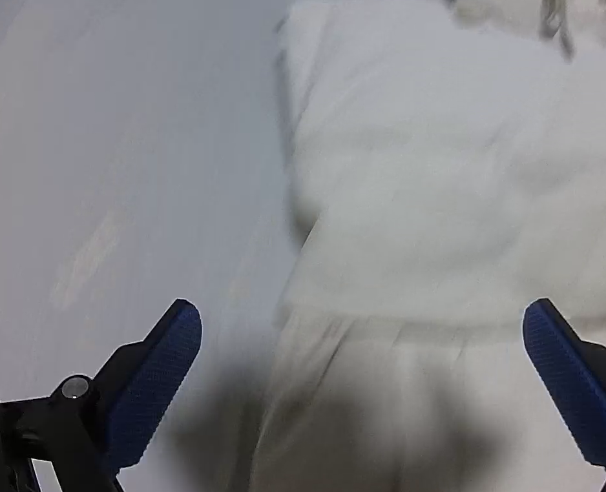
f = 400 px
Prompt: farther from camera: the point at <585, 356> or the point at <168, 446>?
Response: The point at <168, 446> is the farther one.

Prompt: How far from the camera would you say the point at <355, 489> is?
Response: About 15.9 centimeters from the camera.

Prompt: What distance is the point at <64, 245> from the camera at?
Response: It's 24.3 centimeters away.

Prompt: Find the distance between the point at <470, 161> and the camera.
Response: Roughly 18.1 centimeters from the viewpoint.

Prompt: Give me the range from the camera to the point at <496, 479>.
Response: I'd say 15.8 centimeters.

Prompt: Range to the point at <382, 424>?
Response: I'd estimate 17.4 centimeters.

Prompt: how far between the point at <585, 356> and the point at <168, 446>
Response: My estimate is 21.2 centimeters.

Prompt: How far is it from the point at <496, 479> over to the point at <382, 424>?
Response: Straight line: 6.7 centimeters.

